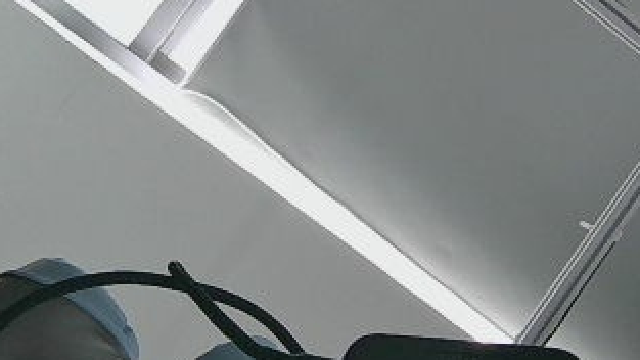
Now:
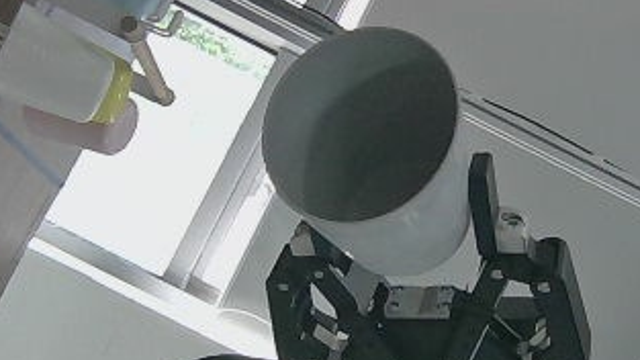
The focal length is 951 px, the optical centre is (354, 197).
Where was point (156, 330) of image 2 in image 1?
[116, 96]
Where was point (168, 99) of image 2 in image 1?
out of view
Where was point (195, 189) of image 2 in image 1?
out of view
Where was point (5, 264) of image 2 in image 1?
out of view
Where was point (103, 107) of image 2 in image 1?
out of view
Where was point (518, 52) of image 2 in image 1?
out of view
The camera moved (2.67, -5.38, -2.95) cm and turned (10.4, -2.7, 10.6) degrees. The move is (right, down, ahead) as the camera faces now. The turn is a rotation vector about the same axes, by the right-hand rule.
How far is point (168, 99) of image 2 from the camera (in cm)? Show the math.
In image 1: out of view, so can't triangulate
Estimated depth: about 92.5 cm
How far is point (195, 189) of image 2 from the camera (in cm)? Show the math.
In image 1: out of view, so can't triangulate
Estimated depth: about 281.1 cm
